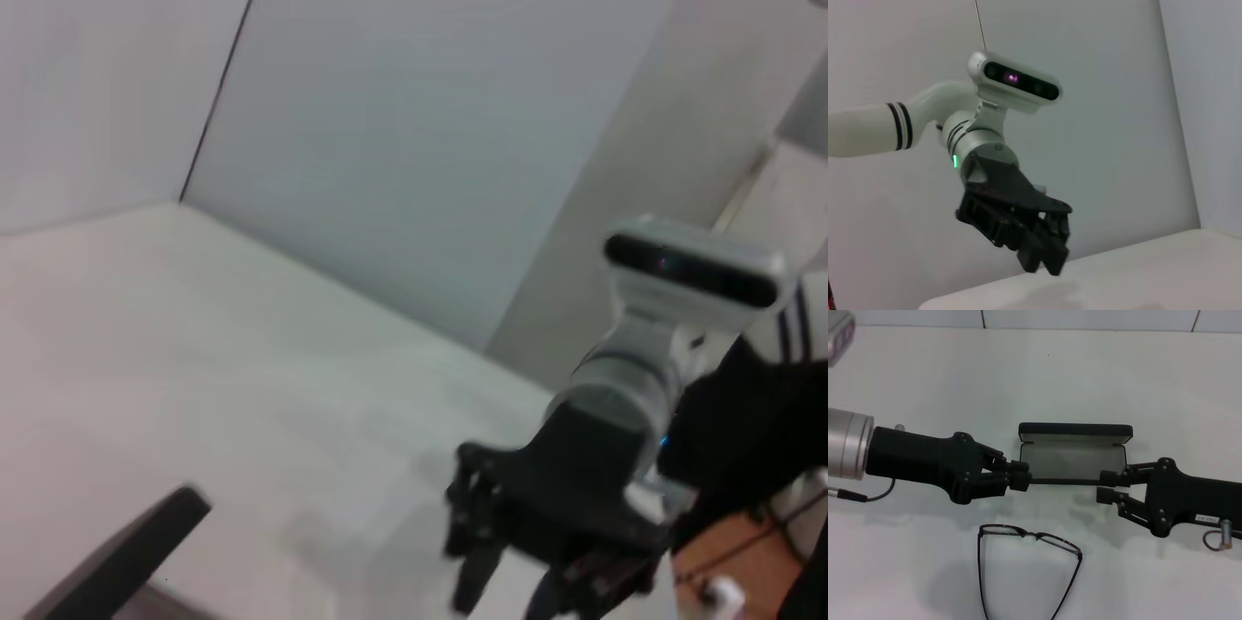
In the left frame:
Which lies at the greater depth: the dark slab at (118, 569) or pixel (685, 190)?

Pixel (685, 190) lies farther out.

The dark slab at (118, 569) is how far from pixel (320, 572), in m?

Around 0.168 m, point to point.

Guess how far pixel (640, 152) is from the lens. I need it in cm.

The camera is 171.8 cm from pixel (640, 152).

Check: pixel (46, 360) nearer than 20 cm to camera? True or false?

False

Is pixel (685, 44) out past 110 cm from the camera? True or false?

True

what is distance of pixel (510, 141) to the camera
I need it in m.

Looks like 0.819 m.

